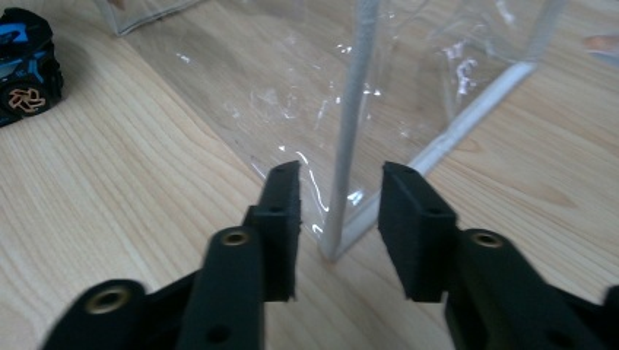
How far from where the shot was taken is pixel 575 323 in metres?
0.048

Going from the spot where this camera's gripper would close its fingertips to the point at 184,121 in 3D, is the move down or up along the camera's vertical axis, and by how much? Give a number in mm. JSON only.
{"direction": "up", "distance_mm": 39}

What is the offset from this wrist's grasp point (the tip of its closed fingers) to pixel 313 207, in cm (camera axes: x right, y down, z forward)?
(-0.7, 1.0, 4.5)

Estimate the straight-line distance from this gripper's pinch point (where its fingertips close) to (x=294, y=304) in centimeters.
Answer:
5.2

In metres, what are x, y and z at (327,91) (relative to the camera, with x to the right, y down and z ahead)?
(0.012, -0.055, 0.209)

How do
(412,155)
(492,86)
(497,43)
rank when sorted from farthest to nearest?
(497,43) → (492,86) → (412,155)

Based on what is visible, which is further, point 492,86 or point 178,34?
point 178,34

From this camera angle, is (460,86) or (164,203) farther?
(460,86)

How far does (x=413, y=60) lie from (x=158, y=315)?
0.743 ft

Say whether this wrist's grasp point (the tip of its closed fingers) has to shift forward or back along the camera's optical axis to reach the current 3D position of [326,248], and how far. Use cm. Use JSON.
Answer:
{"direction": "forward", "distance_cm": 3.2}

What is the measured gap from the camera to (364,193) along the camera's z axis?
0.162m

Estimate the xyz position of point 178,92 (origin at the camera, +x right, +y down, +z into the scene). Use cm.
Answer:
(-8.6, -5.4, 20.8)

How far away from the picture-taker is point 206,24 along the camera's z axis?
0.845 feet

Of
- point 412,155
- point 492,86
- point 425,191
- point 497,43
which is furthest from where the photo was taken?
point 497,43

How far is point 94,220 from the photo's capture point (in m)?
0.153

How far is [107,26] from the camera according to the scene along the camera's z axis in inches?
10.08

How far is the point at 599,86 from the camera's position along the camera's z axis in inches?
8.33

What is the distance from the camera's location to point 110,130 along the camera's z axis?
18.8 cm

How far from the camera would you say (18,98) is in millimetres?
184

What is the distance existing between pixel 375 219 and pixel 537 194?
0.282 feet

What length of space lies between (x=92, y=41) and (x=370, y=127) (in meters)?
0.224

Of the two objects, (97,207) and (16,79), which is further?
(16,79)

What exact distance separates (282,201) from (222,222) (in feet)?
0.273

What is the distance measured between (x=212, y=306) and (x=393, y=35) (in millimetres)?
249

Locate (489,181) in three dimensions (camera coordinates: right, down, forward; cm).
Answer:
(9.5, 0.4, 16.6)

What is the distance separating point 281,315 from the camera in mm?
128

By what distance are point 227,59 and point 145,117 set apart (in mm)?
73
